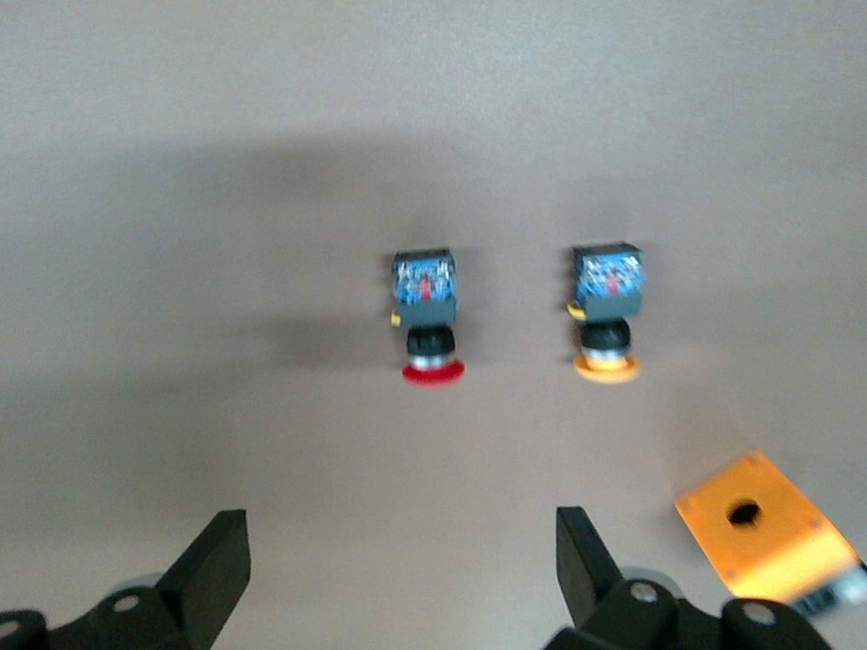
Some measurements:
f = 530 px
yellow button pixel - 606,305
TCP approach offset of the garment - not found
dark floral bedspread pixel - no dark floral bedspread in this image
